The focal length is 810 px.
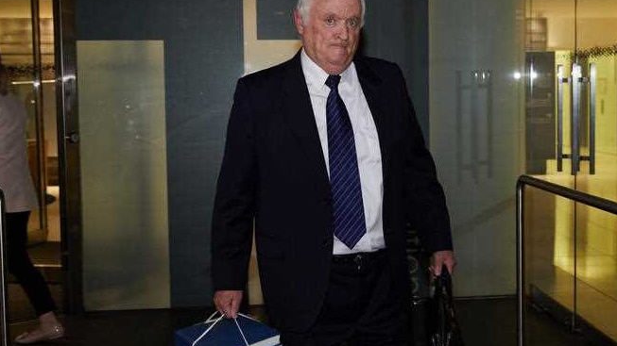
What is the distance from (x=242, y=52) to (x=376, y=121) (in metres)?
2.62

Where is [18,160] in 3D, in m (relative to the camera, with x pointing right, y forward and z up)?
(-1.54, 4.30, 0.07)

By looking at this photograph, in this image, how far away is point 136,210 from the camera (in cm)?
488

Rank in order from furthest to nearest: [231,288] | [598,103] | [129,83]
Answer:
[129,83], [598,103], [231,288]

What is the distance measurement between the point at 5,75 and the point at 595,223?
3.19 metres

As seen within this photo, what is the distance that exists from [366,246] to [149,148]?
9.29ft

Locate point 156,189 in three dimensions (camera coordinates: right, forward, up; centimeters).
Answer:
(-92, 487, -10)

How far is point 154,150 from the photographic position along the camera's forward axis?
15.9 feet

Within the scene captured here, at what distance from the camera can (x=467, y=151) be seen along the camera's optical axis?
5002mm

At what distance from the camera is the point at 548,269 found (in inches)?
188

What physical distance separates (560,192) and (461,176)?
2402 mm

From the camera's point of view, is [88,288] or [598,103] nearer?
[598,103]

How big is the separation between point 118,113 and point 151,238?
785 millimetres

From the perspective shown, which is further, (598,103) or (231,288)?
(598,103)

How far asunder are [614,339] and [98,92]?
10.3 feet

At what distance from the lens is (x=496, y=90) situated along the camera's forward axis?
497 centimetres

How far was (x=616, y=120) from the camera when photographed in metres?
3.75

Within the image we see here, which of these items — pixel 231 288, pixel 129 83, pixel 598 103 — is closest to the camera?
pixel 231 288

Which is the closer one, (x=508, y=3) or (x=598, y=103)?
(x=598, y=103)

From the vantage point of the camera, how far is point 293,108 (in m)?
2.29

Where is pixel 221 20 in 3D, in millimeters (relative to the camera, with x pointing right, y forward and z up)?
(-517, 4799, 911)

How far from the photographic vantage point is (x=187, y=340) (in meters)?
2.38

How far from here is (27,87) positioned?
6.16 meters
